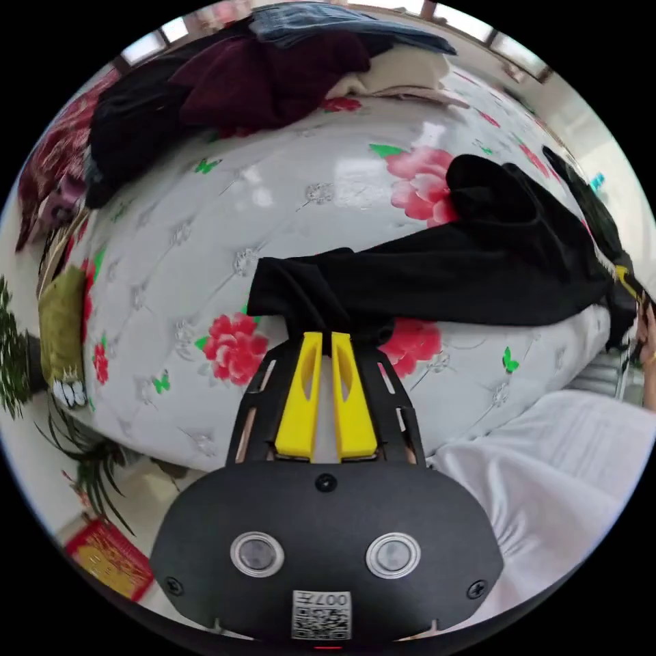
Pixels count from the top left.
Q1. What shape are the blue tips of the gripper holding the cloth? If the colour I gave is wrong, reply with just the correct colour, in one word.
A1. Yellow

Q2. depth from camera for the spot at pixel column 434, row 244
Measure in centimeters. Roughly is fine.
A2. 19cm

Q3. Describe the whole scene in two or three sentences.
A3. A gripper with a dark body reaches over a bed-like surface with a shiny white cover printed with red flowers, its jaws at the edge of a black garment. More clothes in dark, maroon, cream and denim-blue tones are piled along the far side, and an olive item lies at the left. Green plants stand on the left, and a second gripper and part of a person's hand show at the right edge.

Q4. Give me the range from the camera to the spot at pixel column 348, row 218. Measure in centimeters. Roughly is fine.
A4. 19cm

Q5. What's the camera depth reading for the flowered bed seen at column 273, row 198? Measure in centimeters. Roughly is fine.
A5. 20cm

